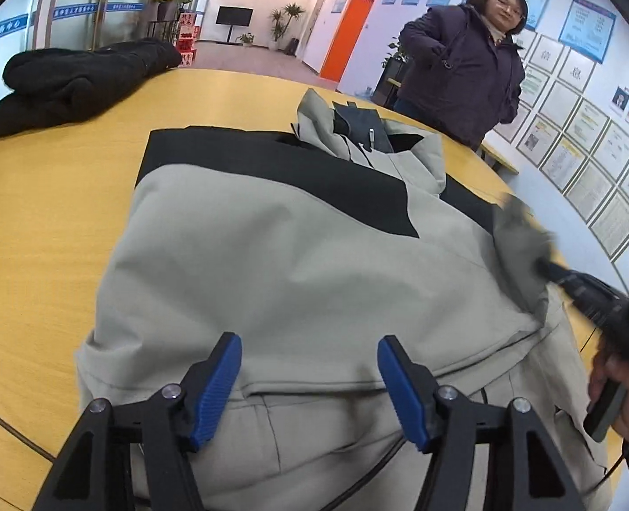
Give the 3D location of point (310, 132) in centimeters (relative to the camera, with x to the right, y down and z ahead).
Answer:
(-0.4, -13.7, 28.0)

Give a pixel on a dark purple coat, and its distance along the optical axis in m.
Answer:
[464,65], 0.672 m

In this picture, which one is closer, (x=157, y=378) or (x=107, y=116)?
(x=157, y=378)

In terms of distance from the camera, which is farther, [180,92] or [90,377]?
[180,92]

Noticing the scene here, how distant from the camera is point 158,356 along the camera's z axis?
9.9cm

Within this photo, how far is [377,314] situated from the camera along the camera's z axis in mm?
158

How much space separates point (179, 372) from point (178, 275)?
0.046 metres

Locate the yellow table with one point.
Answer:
[47, 215]

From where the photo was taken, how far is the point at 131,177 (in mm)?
201

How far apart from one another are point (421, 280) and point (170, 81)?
22.23 inches

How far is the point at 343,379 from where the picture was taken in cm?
12.7

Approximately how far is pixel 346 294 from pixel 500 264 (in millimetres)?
220

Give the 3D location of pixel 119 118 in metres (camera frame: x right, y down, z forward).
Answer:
(-0.267, -0.192, 0.266)

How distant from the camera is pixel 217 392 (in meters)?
0.080

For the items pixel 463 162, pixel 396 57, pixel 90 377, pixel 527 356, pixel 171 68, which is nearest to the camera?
pixel 90 377

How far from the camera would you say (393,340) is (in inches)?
4.22

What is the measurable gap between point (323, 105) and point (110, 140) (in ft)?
0.876

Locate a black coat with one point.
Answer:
[78, 78]

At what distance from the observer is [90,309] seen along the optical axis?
0.119m

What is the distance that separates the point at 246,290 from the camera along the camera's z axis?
5.18 inches
